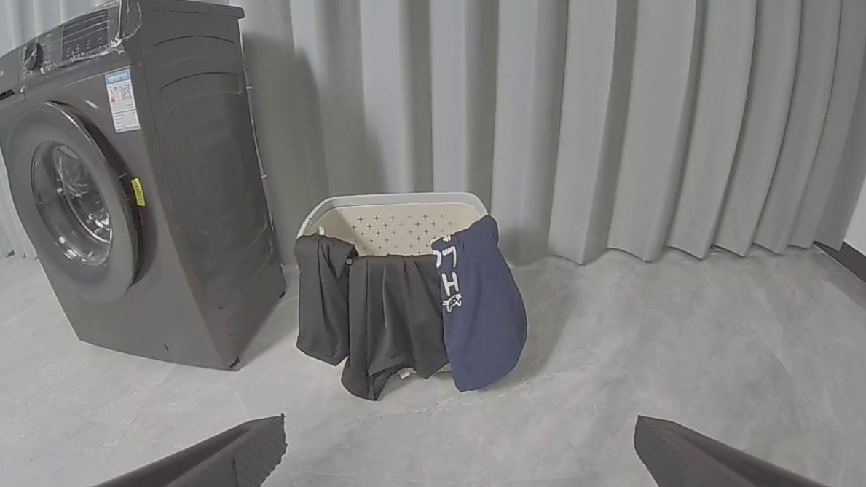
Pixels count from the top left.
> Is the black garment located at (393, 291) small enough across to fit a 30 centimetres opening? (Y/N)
Y
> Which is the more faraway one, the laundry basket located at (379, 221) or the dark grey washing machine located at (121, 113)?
the laundry basket
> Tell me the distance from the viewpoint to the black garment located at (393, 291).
approximately 69.6 centimetres
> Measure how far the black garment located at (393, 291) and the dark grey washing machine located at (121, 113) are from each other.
approximately 60.9 centimetres
